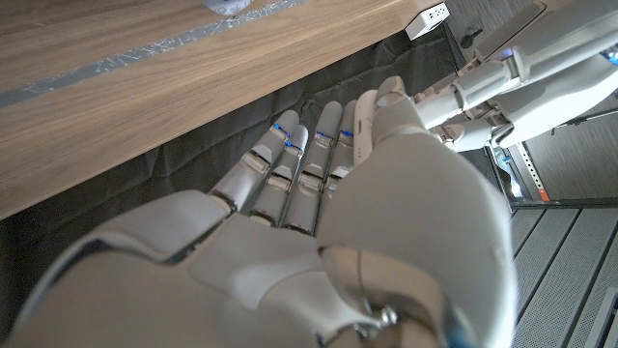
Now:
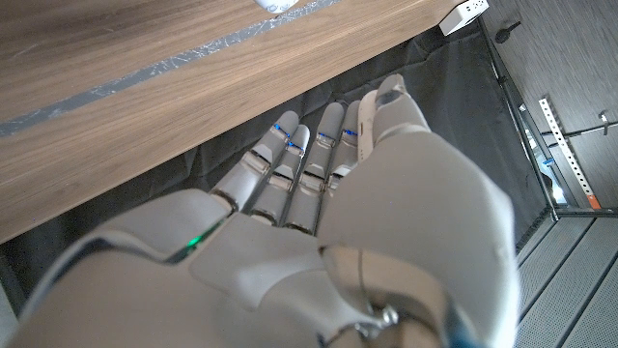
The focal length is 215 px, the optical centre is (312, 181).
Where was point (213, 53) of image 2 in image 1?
[167, 51]
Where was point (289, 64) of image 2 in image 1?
[253, 63]
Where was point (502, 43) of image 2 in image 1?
[467, 48]
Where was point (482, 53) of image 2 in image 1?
[446, 58]
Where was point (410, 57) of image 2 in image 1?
[379, 59]
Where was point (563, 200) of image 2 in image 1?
[520, 194]
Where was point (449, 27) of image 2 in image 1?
[414, 32]
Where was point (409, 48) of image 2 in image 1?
[378, 51]
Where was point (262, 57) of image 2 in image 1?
[222, 56]
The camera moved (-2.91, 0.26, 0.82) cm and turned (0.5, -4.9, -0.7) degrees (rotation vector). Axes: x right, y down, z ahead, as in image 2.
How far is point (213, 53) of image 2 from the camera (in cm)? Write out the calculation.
Match in image 1: (167, 51)
Lens distortion: small, but non-square pixels can throw off triangulation
Depth ≈ 27.6 cm
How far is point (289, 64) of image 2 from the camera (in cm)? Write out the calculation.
Match in image 1: (253, 63)
Lens distortion: small, but non-square pixels can throw off triangulation
Depth ≈ 40.6 cm
